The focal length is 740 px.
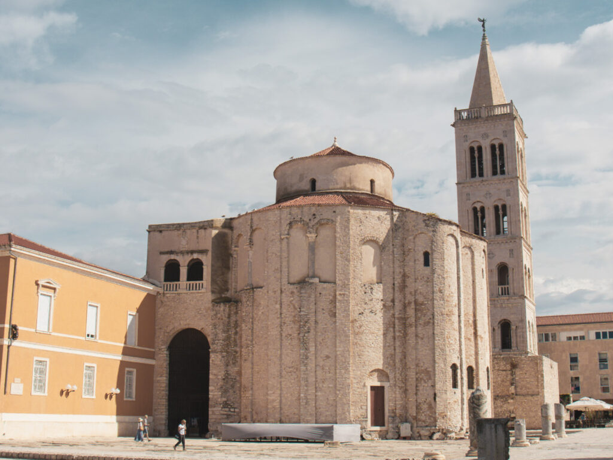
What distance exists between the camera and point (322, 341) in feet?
116

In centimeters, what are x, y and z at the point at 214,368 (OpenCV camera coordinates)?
(-471, 711, 3788)

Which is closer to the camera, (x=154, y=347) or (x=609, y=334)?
(x=154, y=347)

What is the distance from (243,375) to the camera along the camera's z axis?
3678 centimetres

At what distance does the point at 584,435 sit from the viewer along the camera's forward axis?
37.8 metres

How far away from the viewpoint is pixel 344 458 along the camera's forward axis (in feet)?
73.9

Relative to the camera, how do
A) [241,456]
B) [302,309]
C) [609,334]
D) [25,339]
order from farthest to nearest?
1. [609,334]
2. [302,309]
3. [25,339]
4. [241,456]

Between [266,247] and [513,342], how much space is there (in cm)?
2771

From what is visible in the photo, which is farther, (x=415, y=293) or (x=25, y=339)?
(x=415, y=293)

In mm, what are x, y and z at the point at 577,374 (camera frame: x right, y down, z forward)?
(26478, 14073, 72188)

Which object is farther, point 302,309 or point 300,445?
point 302,309

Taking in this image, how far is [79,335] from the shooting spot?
33.2 m

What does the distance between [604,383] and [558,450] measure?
50.9 metres

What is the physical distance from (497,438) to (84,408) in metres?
21.6

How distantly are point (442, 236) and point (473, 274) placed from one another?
422 centimetres

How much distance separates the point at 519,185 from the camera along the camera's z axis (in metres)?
59.9

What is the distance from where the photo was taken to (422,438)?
34.9m

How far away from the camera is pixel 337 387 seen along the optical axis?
34562mm

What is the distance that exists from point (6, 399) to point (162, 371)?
10854mm

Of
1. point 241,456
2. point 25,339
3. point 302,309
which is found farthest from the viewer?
point 302,309

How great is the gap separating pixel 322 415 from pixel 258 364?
4179 millimetres

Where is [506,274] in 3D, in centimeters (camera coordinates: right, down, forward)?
(1602, 352, 5909)

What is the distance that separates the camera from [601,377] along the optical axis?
235 ft
